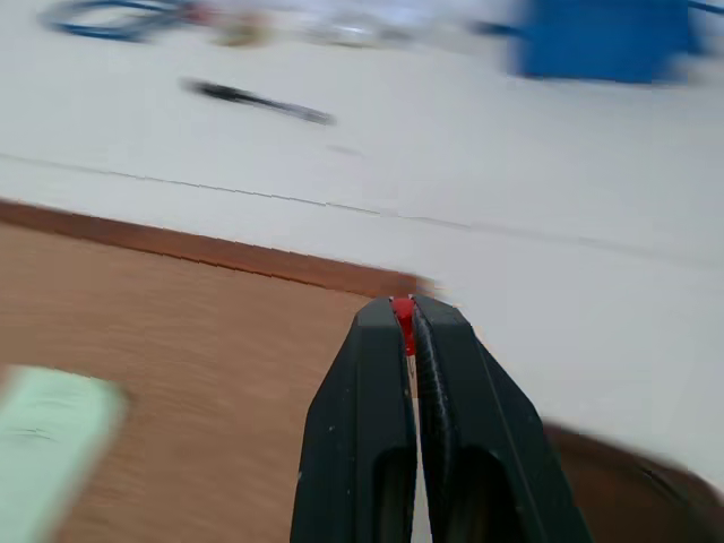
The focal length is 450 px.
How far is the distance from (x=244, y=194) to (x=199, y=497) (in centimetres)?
19.6

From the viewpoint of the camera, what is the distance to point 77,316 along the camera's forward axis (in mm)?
214

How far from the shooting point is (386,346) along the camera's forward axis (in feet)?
0.240

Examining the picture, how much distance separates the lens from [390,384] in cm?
6.6

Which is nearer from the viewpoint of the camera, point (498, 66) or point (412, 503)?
point (412, 503)

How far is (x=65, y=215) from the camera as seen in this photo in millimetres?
268

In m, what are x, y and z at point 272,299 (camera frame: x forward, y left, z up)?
(0.221, 0.042, -0.013)

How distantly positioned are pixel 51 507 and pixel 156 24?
58.2cm

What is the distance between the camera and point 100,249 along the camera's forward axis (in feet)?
0.813

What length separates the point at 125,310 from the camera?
8.49 inches

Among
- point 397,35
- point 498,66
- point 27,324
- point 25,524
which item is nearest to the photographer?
point 25,524

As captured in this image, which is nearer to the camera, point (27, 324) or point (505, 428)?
point (505, 428)

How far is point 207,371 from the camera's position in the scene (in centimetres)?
19.1

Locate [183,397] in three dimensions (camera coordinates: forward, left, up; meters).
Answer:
(0.183, 0.071, -0.052)

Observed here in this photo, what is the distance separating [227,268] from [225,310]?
29mm

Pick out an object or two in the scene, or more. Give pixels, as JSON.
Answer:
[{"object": "red pushpin", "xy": [402, 312]}, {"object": "tray", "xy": [632, 487]}]

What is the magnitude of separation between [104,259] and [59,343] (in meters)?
0.056

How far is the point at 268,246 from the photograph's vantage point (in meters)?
0.260
